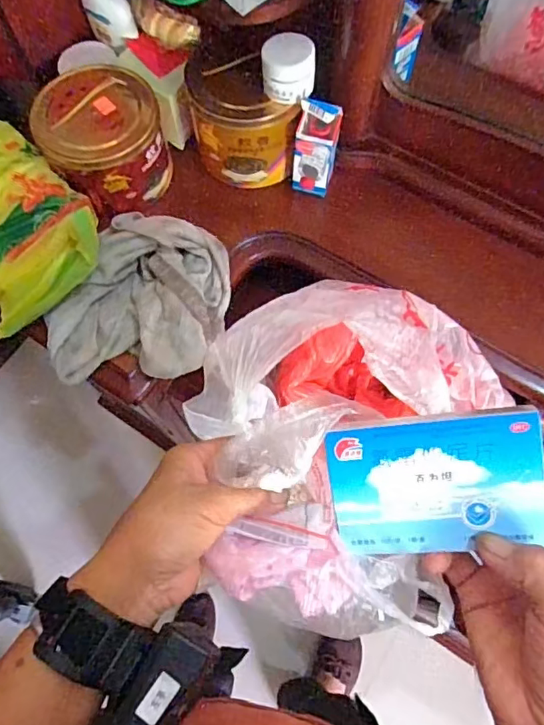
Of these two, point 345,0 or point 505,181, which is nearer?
point 345,0

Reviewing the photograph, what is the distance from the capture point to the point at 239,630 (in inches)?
44.60

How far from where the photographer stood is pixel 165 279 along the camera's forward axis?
550 mm

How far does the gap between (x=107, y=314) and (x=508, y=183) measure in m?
0.465

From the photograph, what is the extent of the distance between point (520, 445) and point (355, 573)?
0.118 metres

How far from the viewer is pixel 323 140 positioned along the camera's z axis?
57.1 cm

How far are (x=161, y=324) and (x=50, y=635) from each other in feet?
1.050

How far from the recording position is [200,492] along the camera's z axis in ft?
1.031

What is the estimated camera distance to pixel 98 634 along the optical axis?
278mm

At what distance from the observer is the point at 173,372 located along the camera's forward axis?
55.2cm

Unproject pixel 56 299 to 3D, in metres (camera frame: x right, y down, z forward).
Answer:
(-0.229, -0.067, 0.557)

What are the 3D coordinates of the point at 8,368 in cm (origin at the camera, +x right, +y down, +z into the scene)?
(-67.4, 1.4, 134.1)

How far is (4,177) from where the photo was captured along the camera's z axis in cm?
55.0

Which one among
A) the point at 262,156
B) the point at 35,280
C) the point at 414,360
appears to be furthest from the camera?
the point at 262,156

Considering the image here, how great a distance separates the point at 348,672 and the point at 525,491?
3.223ft

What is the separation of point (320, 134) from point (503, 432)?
40.3cm

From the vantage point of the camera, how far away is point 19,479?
51.90 inches

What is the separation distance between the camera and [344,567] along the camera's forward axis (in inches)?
11.83

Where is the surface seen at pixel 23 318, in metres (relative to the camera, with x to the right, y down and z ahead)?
(-0.260, -0.046, 0.550)

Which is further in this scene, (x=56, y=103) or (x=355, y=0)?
(x=56, y=103)

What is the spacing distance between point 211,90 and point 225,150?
6.8 centimetres

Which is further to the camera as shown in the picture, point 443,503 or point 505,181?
point 505,181

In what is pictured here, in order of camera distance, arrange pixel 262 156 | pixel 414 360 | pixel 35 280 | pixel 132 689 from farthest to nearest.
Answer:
pixel 262 156
pixel 35 280
pixel 414 360
pixel 132 689
